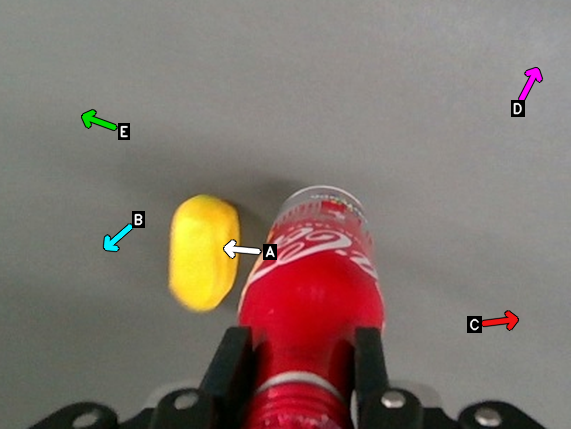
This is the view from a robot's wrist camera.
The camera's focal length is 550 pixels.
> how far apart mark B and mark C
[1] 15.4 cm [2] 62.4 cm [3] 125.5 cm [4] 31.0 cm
[4] 31.0 cm
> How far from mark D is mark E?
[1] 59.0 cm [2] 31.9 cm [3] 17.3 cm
[2] 31.9 cm
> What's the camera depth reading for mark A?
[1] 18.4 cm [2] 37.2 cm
[2] 37.2 cm
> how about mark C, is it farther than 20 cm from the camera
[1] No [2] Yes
[2] Yes
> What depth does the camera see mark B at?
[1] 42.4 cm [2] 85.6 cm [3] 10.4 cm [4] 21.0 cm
[1] 42.4 cm
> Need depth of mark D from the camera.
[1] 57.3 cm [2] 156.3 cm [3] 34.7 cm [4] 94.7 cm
[3] 34.7 cm
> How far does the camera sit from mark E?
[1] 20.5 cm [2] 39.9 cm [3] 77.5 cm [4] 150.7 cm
[2] 39.9 cm
